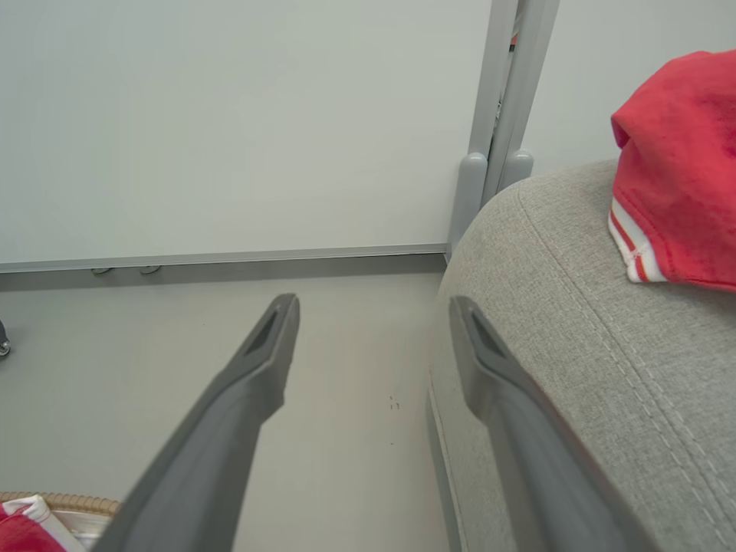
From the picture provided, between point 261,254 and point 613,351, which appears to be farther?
point 261,254

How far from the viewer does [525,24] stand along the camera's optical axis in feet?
1.567

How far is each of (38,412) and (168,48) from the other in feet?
1.721

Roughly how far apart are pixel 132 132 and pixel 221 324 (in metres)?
0.311

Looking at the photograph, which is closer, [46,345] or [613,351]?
[613,351]

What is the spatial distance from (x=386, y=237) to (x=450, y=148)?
0.566 feet

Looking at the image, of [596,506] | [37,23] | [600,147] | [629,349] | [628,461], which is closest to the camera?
[596,506]

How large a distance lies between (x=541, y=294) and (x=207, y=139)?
49.1cm

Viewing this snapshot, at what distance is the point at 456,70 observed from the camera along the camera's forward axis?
1.651ft

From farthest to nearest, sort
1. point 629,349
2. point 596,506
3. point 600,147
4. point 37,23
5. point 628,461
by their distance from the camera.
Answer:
point 600,147, point 37,23, point 629,349, point 628,461, point 596,506

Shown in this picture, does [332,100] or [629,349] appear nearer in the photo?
[629,349]

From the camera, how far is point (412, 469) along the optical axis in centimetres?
44.4

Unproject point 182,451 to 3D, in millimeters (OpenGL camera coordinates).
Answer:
(-32, -30, -62)

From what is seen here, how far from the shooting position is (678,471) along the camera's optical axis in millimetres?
131

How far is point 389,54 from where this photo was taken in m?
0.487

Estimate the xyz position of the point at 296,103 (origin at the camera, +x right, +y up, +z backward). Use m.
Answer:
(-0.095, 0.228, -0.512)

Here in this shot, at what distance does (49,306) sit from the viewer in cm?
65.8

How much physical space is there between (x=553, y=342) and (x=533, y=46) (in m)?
0.452

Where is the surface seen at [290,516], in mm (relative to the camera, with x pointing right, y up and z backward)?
(-88, -274, -402)

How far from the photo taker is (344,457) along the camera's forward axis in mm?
455

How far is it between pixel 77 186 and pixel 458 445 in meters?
0.632

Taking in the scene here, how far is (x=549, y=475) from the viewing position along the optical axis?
2.33 inches

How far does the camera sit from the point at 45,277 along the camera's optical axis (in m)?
0.719
